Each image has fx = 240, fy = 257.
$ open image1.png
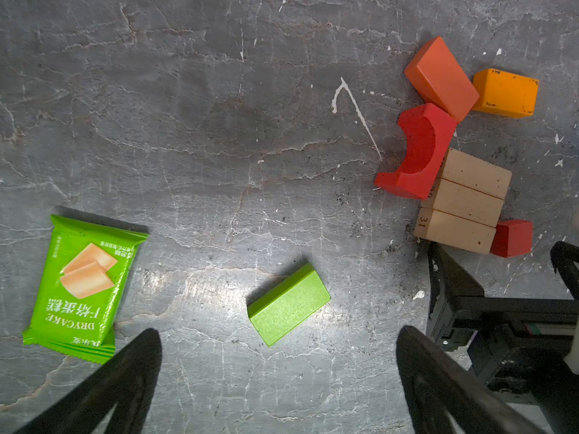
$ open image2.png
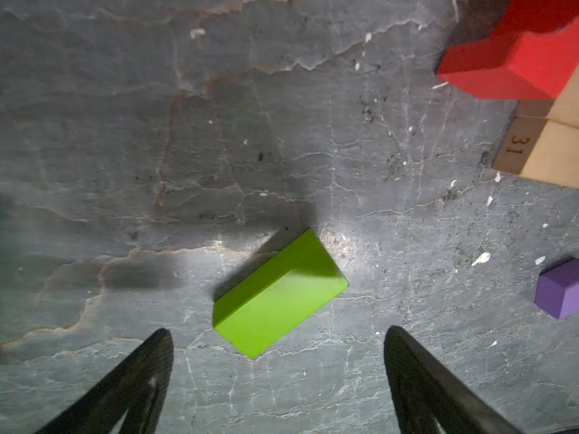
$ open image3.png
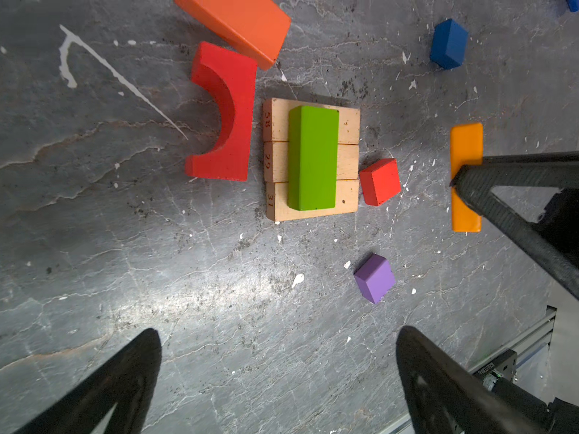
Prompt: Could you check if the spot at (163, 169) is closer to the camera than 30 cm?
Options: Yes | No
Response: Yes

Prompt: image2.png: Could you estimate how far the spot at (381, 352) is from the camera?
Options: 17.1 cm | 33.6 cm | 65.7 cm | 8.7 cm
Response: 17.1 cm

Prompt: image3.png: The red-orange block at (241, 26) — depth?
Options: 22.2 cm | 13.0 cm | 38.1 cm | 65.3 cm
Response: 13.0 cm

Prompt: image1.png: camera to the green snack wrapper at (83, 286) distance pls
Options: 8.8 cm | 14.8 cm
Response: 14.8 cm

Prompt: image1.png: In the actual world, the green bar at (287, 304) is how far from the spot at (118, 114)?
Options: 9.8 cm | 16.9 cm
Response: 16.9 cm

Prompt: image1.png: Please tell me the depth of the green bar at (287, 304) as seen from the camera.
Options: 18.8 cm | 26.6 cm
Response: 18.8 cm

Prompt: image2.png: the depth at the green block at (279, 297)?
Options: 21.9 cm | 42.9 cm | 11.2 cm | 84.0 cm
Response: 11.2 cm

